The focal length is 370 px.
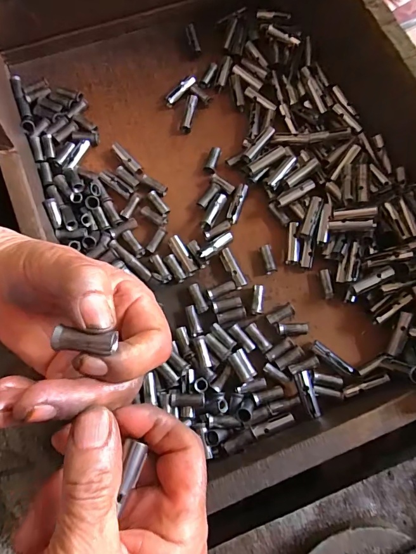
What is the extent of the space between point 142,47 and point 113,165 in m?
0.153

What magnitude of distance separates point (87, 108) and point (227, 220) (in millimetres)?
188

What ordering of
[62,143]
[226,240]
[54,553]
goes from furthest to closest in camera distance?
1. [62,143]
2. [226,240]
3. [54,553]

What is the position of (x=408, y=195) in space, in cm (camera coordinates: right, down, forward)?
(16.8, -6.8, 30.9)

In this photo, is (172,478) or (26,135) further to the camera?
(26,135)

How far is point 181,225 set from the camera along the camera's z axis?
34.5cm

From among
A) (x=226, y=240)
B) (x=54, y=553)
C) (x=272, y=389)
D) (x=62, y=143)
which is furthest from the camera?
(x=62, y=143)

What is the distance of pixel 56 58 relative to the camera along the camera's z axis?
40.0 cm

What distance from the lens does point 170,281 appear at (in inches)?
12.92

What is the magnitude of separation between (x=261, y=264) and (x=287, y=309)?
4.8cm

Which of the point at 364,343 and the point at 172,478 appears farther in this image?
the point at 364,343

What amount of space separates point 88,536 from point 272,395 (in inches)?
7.43

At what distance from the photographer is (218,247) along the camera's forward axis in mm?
321

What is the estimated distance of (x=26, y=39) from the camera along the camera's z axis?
37.3 cm

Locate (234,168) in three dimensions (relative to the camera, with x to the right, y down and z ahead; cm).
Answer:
(2.6, -10.5, 35.8)

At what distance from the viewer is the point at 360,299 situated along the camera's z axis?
322 mm

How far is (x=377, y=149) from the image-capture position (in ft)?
1.111

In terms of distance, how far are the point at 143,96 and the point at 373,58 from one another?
0.945 feet

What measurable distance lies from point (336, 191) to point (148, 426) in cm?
26.3

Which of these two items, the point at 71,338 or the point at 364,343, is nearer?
the point at 71,338

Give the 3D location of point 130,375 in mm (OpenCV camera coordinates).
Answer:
(-34, 43, 163)

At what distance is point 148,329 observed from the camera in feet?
0.581

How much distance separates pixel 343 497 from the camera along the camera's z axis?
0.825 ft
